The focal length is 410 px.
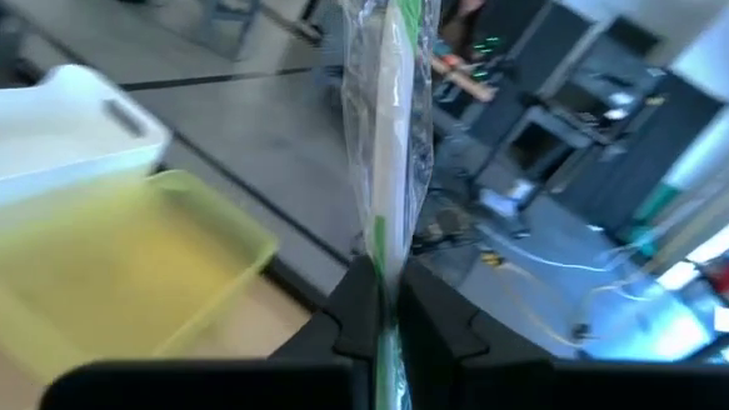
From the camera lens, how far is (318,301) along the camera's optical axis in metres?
0.418

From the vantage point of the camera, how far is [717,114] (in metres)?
3.406

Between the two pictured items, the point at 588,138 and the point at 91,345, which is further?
the point at 588,138

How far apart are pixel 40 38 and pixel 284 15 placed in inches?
129.72

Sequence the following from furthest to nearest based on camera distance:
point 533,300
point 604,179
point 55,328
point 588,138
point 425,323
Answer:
point 604,179, point 588,138, point 533,300, point 55,328, point 425,323

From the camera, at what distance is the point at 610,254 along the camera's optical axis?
12.949ft

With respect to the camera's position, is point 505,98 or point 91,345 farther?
point 505,98

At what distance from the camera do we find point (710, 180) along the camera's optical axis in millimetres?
3560

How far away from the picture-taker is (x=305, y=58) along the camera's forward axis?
415.4 centimetres

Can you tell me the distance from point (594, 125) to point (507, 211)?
1086 mm

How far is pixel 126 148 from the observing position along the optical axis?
0.412 meters

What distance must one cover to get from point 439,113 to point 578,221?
2.355m

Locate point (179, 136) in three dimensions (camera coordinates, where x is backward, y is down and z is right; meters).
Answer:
(-2.008, -0.343, -0.931)

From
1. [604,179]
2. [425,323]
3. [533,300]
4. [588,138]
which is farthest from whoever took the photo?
[604,179]

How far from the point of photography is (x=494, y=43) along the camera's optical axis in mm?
3347

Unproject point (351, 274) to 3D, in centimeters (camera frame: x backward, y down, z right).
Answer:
(-9.4, 1.6, -0.3)

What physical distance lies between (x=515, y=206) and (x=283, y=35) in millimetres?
3014

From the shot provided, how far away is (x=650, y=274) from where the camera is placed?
3737 millimetres

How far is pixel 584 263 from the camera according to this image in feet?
11.537

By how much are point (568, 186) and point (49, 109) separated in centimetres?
425.7

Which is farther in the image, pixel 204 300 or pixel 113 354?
pixel 204 300

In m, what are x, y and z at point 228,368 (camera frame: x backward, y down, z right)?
(-0.034, 0.014, -0.012)

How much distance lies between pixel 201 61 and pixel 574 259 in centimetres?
333.3
